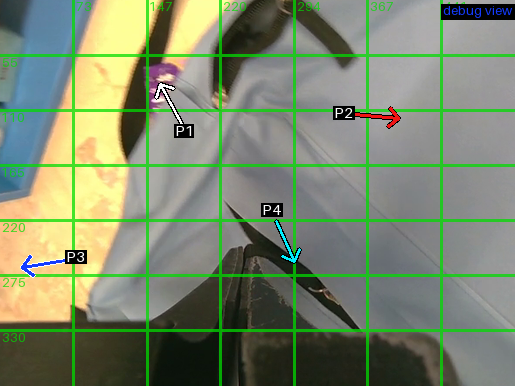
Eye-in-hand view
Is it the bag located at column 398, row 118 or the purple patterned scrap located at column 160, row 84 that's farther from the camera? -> the purple patterned scrap
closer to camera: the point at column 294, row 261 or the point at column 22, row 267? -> the point at column 294, row 261
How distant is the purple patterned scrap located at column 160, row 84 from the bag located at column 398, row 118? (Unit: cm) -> 18.6 centimeters
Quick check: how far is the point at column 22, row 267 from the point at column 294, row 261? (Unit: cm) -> 39.2 centimeters
